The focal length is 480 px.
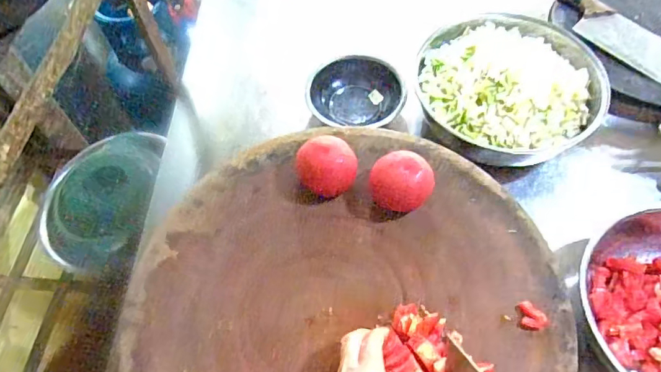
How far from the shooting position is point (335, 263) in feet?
1.836

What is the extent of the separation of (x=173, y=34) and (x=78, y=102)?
279 mm

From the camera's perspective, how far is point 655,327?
0.528 m

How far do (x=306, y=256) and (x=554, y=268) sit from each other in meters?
0.272

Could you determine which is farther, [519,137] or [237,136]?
[237,136]

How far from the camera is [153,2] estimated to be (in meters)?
1.127

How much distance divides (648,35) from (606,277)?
0.412 m

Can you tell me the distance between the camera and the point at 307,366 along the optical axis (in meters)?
0.501

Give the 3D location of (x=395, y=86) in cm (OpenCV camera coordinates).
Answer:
(10.1, -15.5, 75.1)

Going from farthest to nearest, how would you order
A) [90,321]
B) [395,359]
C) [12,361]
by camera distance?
[12,361]
[90,321]
[395,359]

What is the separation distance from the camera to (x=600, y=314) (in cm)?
55.7

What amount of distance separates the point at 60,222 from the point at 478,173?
684 millimetres

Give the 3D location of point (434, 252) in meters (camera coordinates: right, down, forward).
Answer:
(0.123, 0.078, 0.569)

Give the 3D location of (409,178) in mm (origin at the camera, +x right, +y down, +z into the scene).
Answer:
(90, -8, 551)

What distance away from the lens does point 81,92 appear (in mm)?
1154

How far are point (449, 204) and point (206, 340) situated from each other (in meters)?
0.318

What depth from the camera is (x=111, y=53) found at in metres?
1.166

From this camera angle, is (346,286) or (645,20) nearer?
(346,286)

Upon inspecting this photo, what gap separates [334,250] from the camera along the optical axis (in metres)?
0.565

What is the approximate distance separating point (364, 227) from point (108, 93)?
89.6 cm

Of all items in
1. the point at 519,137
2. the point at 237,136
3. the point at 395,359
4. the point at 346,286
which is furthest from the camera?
the point at 237,136

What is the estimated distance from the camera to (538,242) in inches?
21.44

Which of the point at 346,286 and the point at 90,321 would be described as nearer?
the point at 346,286
